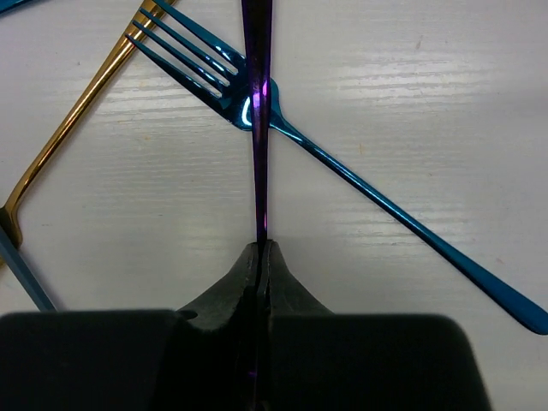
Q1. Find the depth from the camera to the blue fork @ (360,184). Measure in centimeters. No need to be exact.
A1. Close to 14 cm.

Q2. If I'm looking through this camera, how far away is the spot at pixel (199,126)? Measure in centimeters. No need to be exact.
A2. I'd estimate 14 cm.

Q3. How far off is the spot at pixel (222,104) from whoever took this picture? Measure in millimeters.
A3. 136 mm, roughly.

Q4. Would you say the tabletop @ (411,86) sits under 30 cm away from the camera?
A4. yes

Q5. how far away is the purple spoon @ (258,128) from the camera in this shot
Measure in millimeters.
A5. That's 137 mm.

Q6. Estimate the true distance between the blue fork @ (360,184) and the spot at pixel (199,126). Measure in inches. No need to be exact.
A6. They're about 3 in apart.

